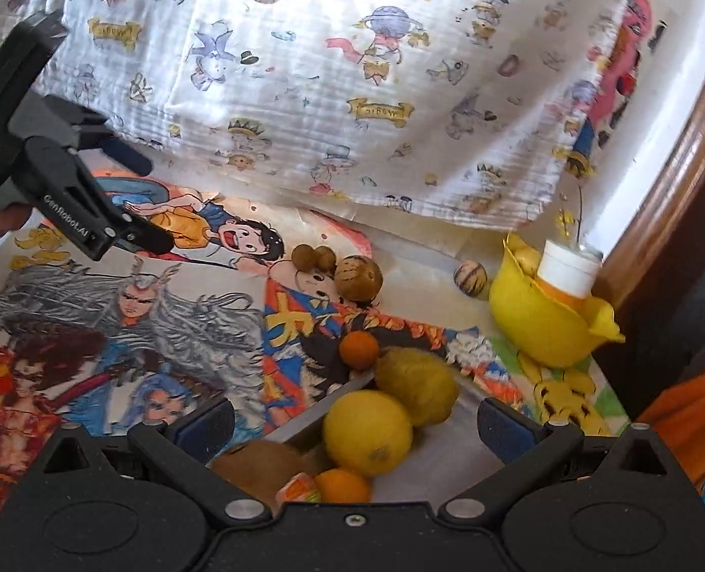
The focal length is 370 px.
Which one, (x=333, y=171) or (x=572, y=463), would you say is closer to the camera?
(x=572, y=463)

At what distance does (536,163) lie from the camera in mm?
452

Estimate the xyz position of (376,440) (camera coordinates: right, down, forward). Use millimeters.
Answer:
(14, 87, 201)

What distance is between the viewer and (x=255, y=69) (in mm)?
314

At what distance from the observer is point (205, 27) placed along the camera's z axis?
0.283 m

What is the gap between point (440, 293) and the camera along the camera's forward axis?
0.503 metres

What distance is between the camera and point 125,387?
197 millimetres

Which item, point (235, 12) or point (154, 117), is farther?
point (154, 117)

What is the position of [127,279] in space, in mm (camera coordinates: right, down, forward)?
(-188, -8, 276)

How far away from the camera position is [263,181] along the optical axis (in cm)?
41.2

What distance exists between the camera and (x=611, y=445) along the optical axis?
0.069 m

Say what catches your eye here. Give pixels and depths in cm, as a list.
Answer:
- lemon [367,432]: 20.4 cm

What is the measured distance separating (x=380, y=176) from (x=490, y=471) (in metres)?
0.340

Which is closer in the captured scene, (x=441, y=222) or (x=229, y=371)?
(x=229, y=371)

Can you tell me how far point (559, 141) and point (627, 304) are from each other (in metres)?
0.284

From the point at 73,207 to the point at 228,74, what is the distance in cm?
22.9

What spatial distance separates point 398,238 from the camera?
52.3cm

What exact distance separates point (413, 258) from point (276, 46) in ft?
1.130
